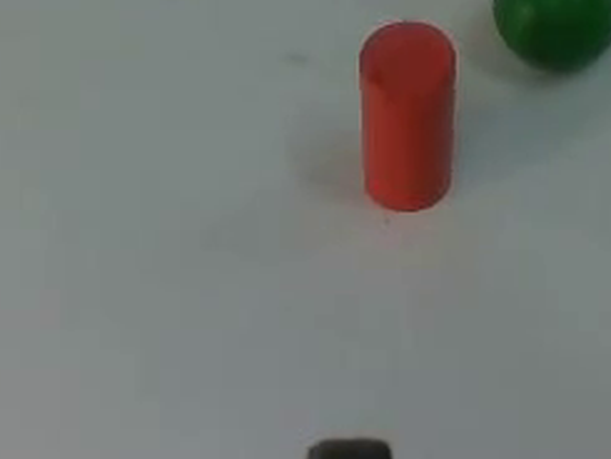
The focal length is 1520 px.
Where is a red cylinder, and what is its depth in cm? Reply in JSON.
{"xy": [410, 58], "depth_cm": 45.8}
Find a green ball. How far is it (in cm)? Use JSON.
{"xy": [559, 3], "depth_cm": 50.7}
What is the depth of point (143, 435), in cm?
44.8
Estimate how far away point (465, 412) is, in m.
0.448
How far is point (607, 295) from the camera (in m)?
0.471
